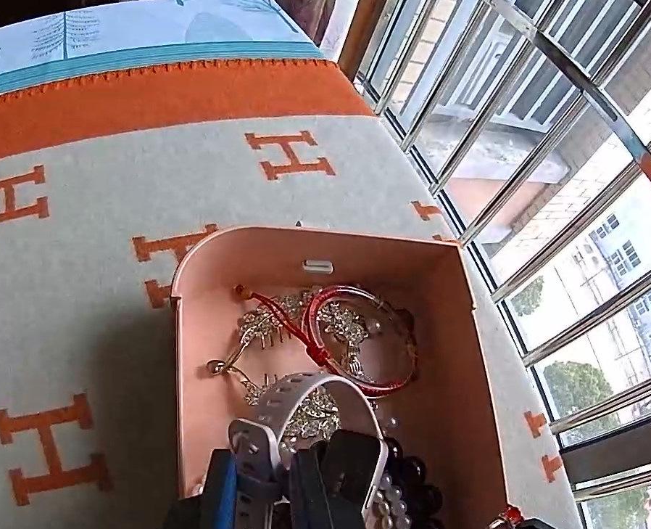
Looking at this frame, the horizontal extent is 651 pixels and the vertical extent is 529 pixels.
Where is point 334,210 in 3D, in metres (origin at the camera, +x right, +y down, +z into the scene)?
(0.006, -0.032, 0.268)

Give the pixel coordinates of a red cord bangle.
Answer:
[348, 332]

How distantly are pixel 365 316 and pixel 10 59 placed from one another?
35.6 centimetres

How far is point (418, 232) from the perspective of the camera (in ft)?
0.920

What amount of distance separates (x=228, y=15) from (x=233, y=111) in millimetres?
172

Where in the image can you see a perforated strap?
(297, 394)

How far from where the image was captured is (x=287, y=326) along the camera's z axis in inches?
7.71

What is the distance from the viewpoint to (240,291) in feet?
0.691

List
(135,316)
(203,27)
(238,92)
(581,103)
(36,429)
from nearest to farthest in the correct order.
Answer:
(36,429)
(135,316)
(238,92)
(203,27)
(581,103)

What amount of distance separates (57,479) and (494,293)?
0.699 meters

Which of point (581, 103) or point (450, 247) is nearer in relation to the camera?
point (450, 247)

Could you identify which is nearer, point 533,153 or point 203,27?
point 203,27

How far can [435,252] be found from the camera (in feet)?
0.702

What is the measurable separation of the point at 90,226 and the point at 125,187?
3.3 cm

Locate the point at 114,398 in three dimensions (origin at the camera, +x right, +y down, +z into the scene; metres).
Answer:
(-0.091, 0.056, 0.172)

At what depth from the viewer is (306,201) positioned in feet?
0.873

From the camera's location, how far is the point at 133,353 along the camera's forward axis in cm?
18.6

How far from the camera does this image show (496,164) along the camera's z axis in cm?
146.5

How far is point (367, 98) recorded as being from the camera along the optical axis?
37.94 inches
